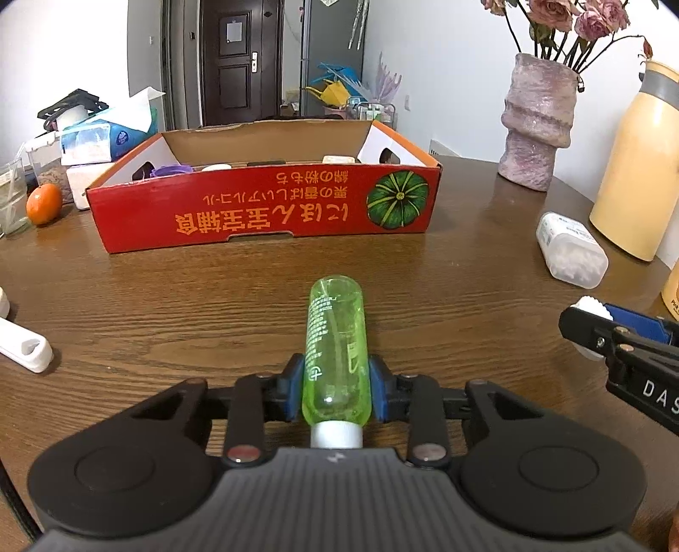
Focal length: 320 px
**Question:** is the spot at pixel (399,490) behind the wooden table located at (467,297) depth-wise
**Answer:** No.

**Question:** The green bottle located at (338,348) and the red box located at (263,208): how much farther off is the second one?
**Answer:** Approximately 12.8 cm.

**Question:** Find the depth of the spot at pixel (424,84).
**Answer:** Approximately 140.4 cm.

**Question:** Between the spot at pixel (447,137) and the spot at pixel (318,69), which is nearer the lens?
**Answer:** The spot at pixel (447,137).

